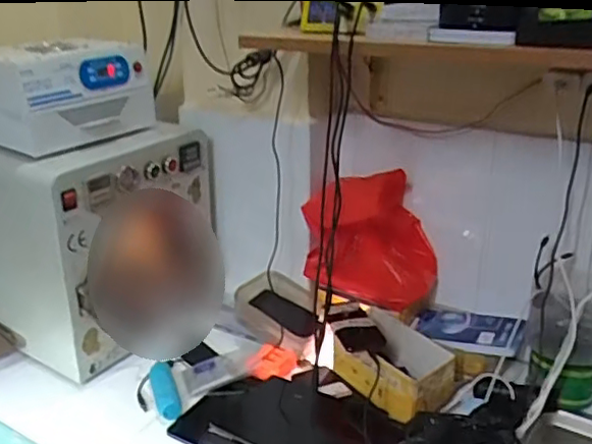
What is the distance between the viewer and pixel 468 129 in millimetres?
865

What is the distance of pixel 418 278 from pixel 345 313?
12.5cm

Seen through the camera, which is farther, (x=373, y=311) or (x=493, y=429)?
(x=373, y=311)

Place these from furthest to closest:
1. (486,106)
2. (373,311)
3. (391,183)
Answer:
(373,311) → (391,183) → (486,106)

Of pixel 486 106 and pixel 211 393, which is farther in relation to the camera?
pixel 211 393

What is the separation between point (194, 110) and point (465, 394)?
1.925 feet

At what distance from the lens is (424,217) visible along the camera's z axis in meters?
1.25

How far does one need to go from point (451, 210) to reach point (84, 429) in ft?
2.42

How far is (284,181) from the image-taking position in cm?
100.4

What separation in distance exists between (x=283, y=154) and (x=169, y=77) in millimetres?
320

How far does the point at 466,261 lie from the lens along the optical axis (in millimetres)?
1357

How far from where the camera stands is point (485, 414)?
0.81m

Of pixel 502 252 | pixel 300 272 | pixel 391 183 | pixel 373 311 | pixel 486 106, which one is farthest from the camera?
pixel 502 252

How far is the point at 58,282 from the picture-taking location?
90.8 cm

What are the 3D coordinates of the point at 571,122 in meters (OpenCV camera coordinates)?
(0.350, -0.127, 0.826)

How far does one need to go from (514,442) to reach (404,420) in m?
0.16

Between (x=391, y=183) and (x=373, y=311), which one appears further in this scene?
(x=373, y=311)

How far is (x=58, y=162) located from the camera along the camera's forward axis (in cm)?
83.5

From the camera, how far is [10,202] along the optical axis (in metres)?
0.87

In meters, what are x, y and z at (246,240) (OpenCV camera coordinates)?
(-0.090, 0.034, 1.138)

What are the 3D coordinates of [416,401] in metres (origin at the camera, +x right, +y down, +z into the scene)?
(0.168, 0.253, 0.897)

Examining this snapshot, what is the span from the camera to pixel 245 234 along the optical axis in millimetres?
1129

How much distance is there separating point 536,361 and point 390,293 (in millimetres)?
227
